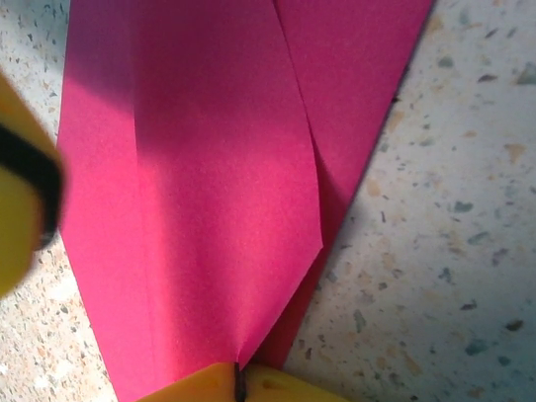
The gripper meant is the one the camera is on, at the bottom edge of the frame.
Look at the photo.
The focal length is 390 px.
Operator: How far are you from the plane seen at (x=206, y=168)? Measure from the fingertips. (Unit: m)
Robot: About 0.052 m straight-line.
